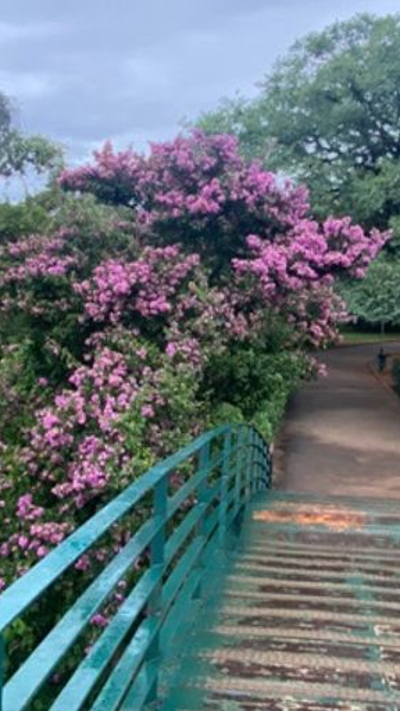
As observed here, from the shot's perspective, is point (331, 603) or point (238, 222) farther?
point (238, 222)

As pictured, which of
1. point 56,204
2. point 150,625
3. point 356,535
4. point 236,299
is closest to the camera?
point 150,625

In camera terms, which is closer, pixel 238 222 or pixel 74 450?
pixel 74 450

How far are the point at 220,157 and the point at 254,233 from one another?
109cm

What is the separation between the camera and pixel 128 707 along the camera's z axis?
96.0 inches

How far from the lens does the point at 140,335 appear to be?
7.76 m

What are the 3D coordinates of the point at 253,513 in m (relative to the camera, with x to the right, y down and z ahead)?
(0.49, 1.41, 6.56)

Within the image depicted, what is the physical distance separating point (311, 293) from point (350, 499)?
2.83 m

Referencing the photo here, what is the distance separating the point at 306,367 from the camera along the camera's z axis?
11.0 metres

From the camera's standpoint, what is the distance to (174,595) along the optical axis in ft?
9.48

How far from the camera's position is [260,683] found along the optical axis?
9.59 feet

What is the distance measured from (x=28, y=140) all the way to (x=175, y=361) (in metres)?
7.39

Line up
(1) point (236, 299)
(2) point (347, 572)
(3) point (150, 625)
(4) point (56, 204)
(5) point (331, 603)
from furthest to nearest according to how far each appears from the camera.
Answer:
(4) point (56, 204) → (1) point (236, 299) → (2) point (347, 572) → (5) point (331, 603) → (3) point (150, 625)

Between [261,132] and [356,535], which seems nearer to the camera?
[356,535]

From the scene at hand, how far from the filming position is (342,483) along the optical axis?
11.8m

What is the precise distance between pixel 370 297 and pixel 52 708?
14.3 meters

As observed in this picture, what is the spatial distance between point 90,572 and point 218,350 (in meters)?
2.98

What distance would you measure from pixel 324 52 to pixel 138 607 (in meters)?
19.4

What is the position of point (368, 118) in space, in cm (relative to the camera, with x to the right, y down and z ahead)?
(443, -624, 1825)

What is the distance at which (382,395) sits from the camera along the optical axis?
20.0m

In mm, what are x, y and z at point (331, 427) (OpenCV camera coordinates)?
(2926, 1549, 15907)

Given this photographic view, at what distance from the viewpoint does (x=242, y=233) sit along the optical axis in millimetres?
9324

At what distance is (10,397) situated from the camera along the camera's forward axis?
22.8ft
